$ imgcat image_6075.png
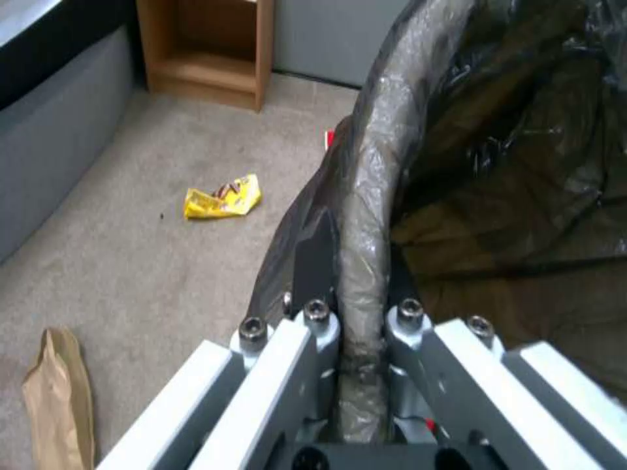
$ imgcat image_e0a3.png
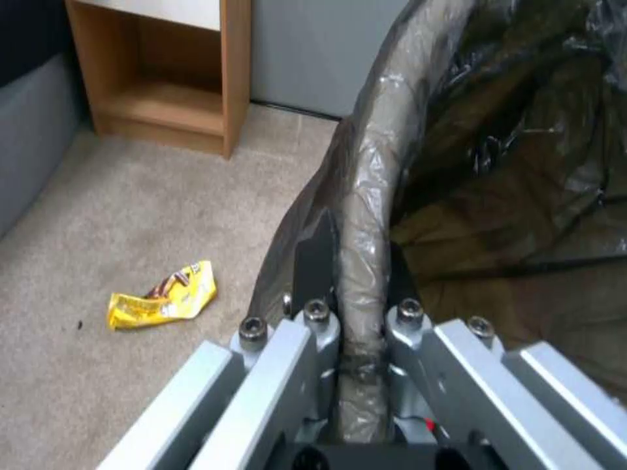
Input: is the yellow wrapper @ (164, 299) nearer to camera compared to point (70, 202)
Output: Yes
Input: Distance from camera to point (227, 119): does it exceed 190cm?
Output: No
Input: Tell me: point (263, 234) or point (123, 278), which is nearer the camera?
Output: Point (123, 278).
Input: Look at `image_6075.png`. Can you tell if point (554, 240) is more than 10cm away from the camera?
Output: Yes
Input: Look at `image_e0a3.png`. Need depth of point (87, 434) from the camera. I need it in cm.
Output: It's 46cm away.
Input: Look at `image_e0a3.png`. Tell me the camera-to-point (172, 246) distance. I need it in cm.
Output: I'd estimate 69cm.
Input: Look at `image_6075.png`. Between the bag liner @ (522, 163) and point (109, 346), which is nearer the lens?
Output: I'd say the bag liner @ (522, 163).
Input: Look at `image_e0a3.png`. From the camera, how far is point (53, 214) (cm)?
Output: I'd say 69cm.
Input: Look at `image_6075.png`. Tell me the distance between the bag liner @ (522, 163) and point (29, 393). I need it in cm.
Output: ~66cm
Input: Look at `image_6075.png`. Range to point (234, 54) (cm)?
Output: Close to 120cm.
